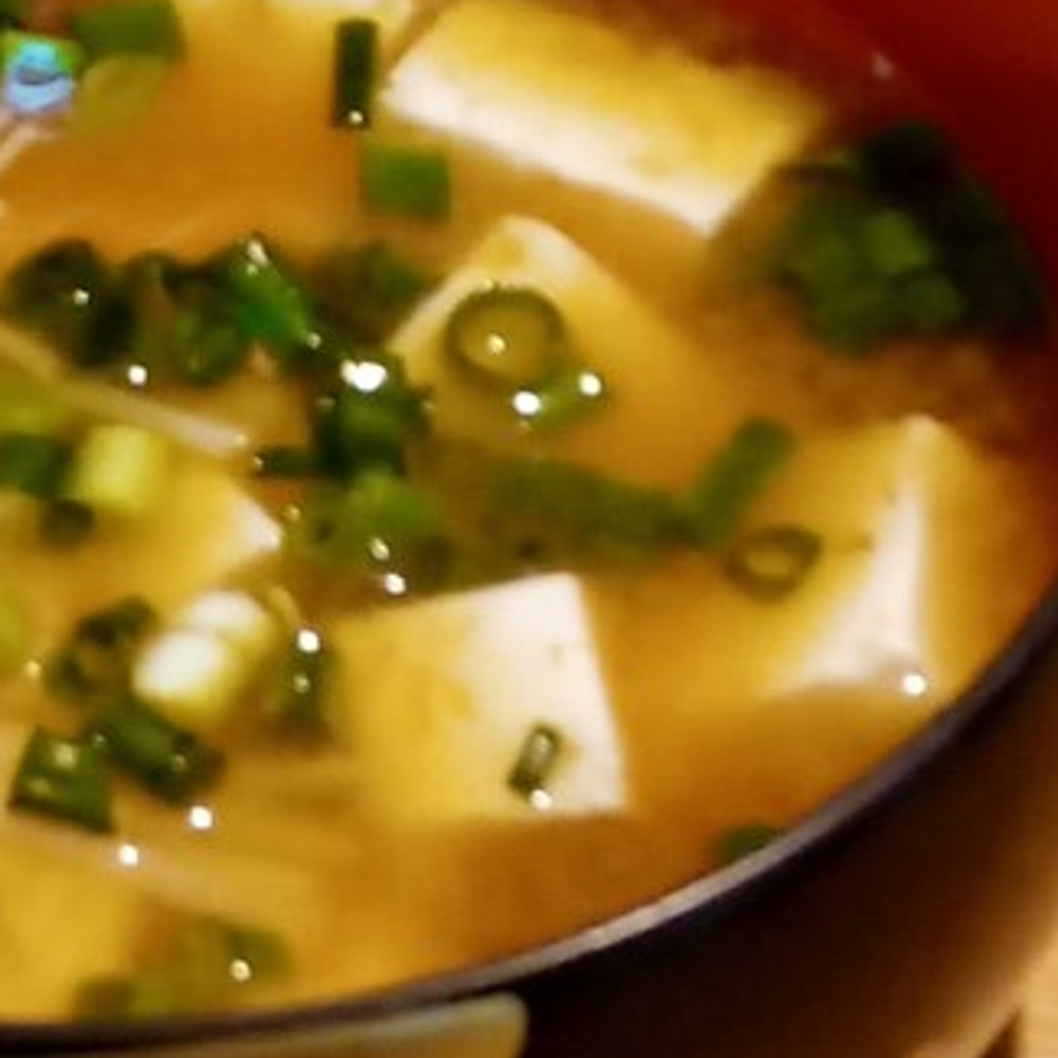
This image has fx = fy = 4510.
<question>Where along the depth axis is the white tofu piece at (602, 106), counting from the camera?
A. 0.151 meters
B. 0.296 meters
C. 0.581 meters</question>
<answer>B</answer>
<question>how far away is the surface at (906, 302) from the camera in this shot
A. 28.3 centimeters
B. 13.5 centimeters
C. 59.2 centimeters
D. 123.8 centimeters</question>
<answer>A</answer>
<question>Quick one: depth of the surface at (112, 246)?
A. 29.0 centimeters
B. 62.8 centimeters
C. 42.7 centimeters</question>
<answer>A</answer>
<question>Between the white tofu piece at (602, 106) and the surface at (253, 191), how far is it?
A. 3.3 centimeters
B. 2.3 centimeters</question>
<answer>B</answer>
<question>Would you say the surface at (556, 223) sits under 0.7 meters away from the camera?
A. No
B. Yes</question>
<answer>B</answer>
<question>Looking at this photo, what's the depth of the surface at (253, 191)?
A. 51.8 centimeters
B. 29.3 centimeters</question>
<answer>B</answer>
